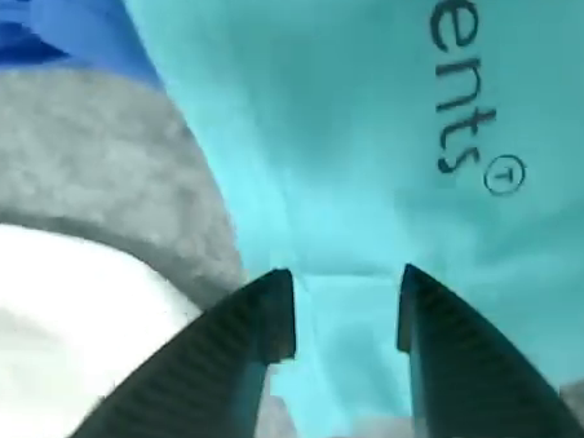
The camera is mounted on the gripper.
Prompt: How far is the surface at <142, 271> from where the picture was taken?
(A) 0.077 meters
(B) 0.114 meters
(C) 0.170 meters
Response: C

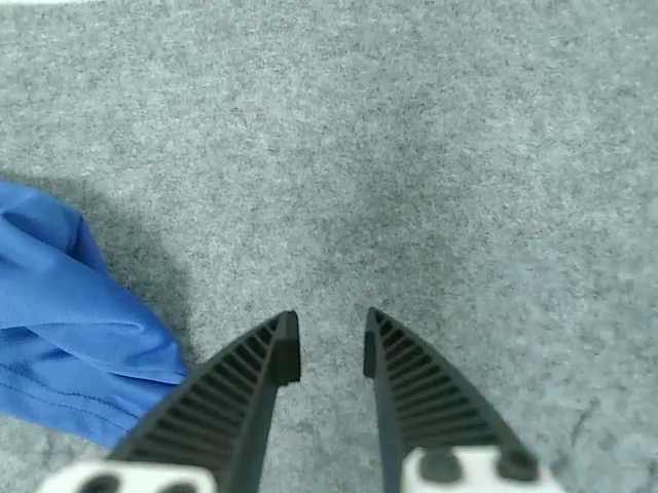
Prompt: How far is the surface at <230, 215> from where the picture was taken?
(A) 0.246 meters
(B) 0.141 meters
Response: A

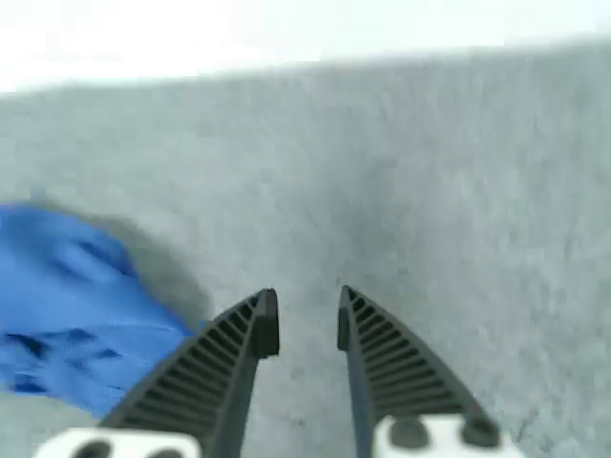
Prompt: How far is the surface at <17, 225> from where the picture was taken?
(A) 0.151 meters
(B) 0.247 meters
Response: B

